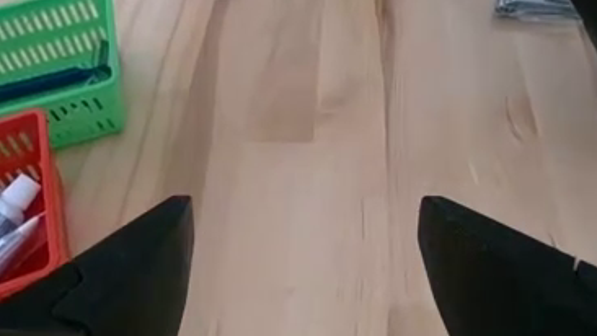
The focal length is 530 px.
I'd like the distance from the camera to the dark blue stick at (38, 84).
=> around 38.2 cm
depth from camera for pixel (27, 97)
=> around 38.5 cm
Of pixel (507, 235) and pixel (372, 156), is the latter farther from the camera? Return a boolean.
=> true
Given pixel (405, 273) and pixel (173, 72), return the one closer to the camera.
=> pixel (405, 273)
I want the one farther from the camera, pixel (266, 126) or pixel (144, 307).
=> pixel (266, 126)
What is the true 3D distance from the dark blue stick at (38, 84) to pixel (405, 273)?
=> around 29.4 cm
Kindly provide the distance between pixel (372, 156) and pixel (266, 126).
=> around 7.3 cm
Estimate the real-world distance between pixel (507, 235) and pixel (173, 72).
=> around 33.9 cm
